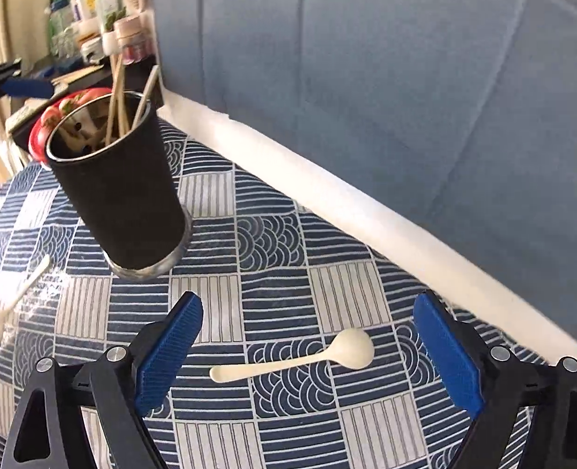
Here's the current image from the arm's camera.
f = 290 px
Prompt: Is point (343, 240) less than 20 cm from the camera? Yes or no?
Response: no

